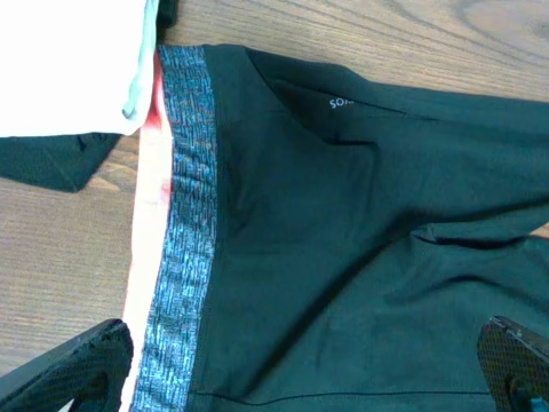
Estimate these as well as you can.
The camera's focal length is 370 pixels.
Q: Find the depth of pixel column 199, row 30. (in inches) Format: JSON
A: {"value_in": 13.4}
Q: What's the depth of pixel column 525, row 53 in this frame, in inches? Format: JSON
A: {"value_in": 14.9}
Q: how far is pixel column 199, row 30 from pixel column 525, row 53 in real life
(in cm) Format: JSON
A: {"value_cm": 34.1}
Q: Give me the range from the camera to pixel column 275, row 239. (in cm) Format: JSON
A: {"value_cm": 29.9}
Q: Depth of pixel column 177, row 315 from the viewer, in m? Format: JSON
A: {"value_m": 0.278}
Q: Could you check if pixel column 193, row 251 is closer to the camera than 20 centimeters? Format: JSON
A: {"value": false}
